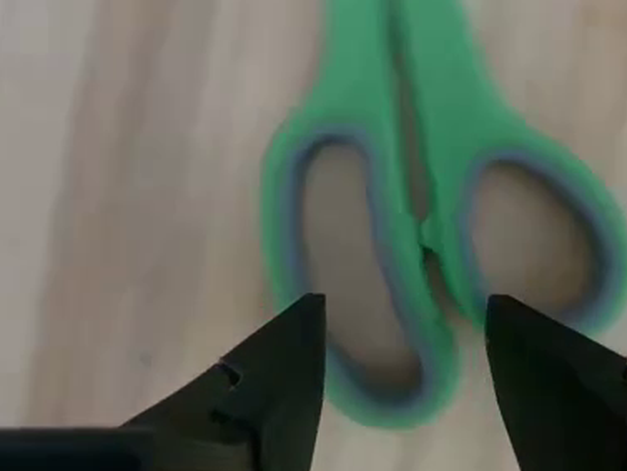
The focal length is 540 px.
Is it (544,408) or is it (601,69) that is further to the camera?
(601,69)

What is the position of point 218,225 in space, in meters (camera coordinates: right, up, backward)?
(-0.021, 0.002, -0.124)

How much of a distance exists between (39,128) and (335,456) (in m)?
0.10

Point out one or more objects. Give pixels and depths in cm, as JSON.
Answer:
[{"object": "green-handled scissors", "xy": [479, 107], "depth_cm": 10.9}]

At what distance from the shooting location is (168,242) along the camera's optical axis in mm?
126

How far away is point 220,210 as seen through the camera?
124mm

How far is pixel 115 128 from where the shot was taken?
125mm

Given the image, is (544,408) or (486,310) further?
(486,310)

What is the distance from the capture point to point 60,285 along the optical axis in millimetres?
131

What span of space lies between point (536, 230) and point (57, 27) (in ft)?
0.38

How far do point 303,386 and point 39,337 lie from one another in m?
0.08

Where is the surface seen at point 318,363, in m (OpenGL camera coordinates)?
(0.001, -0.021, -0.091)

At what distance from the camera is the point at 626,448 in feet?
0.19

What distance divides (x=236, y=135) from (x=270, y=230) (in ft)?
0.07

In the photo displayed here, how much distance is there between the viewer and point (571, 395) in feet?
0.23

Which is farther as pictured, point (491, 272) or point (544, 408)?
point (491, 272)

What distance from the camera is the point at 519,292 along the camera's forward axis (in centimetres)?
11.6

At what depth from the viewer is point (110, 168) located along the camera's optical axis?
0.413ft
